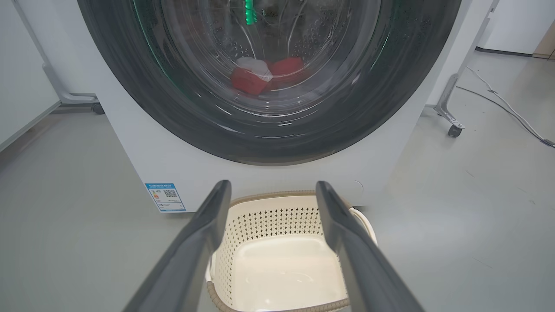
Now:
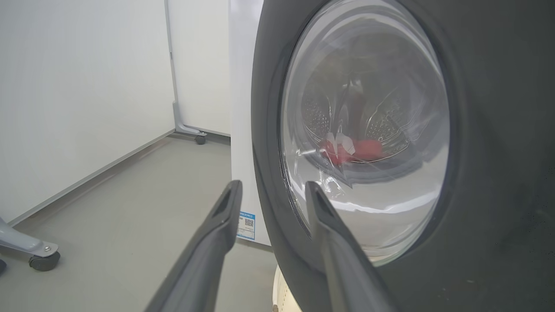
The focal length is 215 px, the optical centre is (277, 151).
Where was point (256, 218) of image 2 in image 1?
[175, 185]
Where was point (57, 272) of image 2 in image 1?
out of view
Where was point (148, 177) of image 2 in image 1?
[36, 171]
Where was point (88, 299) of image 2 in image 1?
out of view
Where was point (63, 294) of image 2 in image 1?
out of view
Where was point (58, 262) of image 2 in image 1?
out of view
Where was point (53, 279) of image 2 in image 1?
out of view
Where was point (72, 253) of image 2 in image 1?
out of view
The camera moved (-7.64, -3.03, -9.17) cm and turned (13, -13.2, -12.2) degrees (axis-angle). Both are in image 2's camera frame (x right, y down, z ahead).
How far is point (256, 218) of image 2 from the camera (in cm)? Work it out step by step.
Same point in image 1: (175, 185)
Lens distortion: small
With the camera's turn undone = (175, 185) rotated by (-13, 13.2, 12.2) degrees = (217, 215)
Disparity in x = 217 - 256 = -39 px
Pixels from centre = 217 - 277 = -60 px
Depth = (focal length * move right - pixels from centre * move ahead) / disparity = (215 * (-7.64) - (-60) * (-9.17)) / (-39) = (-1642.6 - 550.2) / (-39) = -2192.8 / (-39) = 56.2 cm
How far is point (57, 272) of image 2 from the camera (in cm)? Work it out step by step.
Same point in image 1: out of view, so can't triangulate
Estimated depth ≈ 49.0 cm
